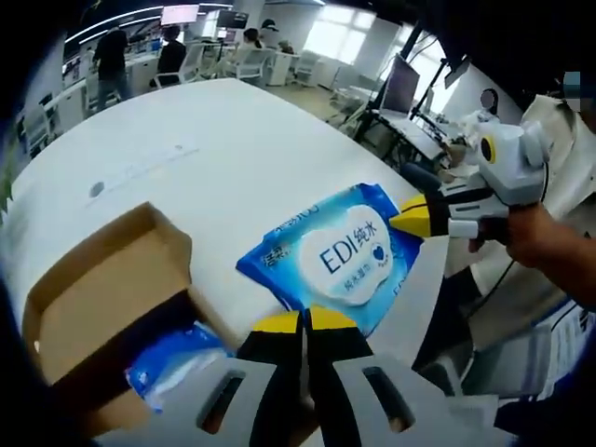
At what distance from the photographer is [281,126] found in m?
0.521

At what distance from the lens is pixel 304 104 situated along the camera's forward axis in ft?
9.464

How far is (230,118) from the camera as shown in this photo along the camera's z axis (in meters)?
0.476

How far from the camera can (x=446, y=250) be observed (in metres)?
0.409

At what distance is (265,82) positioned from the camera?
116.25 inches

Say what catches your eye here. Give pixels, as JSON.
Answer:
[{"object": "open brown cardboard box", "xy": [99, 302]}]

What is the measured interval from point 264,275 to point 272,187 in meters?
0.253

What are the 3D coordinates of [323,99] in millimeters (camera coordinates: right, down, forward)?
(374, -2512, 3455)

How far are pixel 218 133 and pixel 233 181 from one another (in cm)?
18.4

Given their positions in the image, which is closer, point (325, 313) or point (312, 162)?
point (325, 313)

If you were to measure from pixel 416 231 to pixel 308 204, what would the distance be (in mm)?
209

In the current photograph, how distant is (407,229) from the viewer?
0.185 m

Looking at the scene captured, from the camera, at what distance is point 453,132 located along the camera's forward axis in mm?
1263

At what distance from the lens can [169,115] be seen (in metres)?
0.419

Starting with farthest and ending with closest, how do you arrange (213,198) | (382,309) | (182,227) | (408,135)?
(408,135)
(213,198)
(182,227)
(382,309)

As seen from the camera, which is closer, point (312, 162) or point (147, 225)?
point (147, 225)

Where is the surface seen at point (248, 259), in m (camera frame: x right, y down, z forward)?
(-0.036, 0.024, 0.119)
